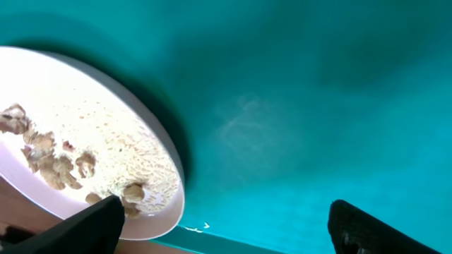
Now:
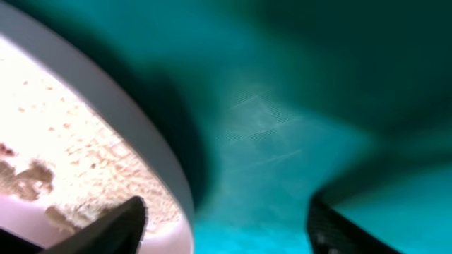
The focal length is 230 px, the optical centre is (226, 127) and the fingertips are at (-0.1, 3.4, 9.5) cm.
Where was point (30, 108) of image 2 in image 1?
[86, 115]
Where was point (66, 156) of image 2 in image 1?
[104, 145]
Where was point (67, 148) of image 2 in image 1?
[105, 139]
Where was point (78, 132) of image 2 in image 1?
[112, 127]
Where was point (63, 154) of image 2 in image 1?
[103, 143]
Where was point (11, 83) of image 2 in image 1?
[77, 102]
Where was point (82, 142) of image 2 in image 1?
[115, 134]
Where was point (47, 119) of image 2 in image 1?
[95, 121]
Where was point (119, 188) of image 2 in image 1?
[136, 166]
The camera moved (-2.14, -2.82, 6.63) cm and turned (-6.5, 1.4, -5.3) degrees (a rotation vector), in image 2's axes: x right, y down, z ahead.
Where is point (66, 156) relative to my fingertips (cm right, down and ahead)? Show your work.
In image 1: (104, 145)
Lens distortion: small
With the camera's turn undone = (104, 145) rotated by (6.5, -1.4, 5.3) degrees = (97, 107)
Parallax in y = 107 - 156 = -49 px
Pixels from centre = 107 - 127 = -20 px
Depth = (focal length * move down - pixels from centre * move ahead) / parallax = (230 * (-2.82) - (-20) * 6.63) / (-49) = (-648.6 - (-132.6)) / (-49) = -516 / (-49) = 10.5 cm
Right of the camera = (x - centre x) * depth / focal length = (66 - 226) * 10.5 / 230 = -7.3 cm
Down from the camera = (y - centre y) * depth / focal length = (156 - 127) * 10.5 / 230 = 1.3 cm
From the fingertips = (right, down, depth) - fingertips = (-7.3, 1.3, 10.5) - (-0.1, 3.4, 9.5) = (-7.2, -2.1, 1.0) cm
Is that point where the fingertips would close? no
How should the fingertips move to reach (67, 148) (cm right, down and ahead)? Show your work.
In image 1: (105, 139)
Lens distortion: small
With the camera's turn undone = (105, 139) rotated by (6.5, -1.4, 5.3) degrees = (98, 101)
Parallax in y = 101 - 148 = -47 px
Pixels from centre = 101 - 127 = -26 px
Depth = (focal length * move down - pixels from centre * move ahead) / parallax = (230 * (-2.82) - (-26) * 6.63) / (-47) = (-648.6 - (-172.38)) / (-47) = -476.22 / (-47) = 10.1 cm
Right of the camera = (x - centre x) * depth / focal length = (67 - 226) * 10.1 / 230 = -7.0 cm
Down from the camera = (y - centre y) * depth / focal length = (148 - 127) * 10.1 / 230 = 0.9 cm
From the fingertips = (right, down, depth) - fingertips = (-7.0, 0.9, 10.1) - (-0.1, 3.4, 9.5) = (-6.9, -2.5, 0.6) cm
Is that point where the fingertips would close? no
